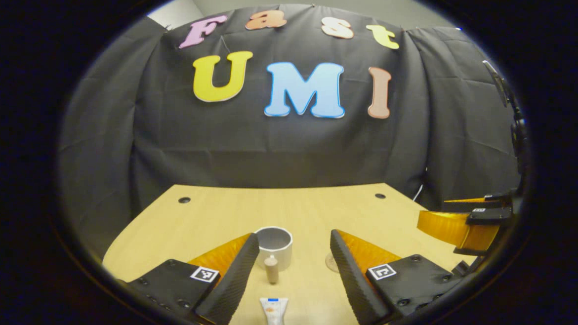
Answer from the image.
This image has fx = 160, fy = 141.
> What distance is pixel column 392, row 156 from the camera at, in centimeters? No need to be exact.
65 cm.
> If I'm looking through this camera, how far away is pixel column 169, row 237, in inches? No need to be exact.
12 in.
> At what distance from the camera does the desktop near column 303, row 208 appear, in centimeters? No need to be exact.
58 cm.
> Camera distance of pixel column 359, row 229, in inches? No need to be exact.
17 in.
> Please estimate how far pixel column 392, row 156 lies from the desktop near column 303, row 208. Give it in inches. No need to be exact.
20 in.
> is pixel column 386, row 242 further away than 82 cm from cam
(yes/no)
No.
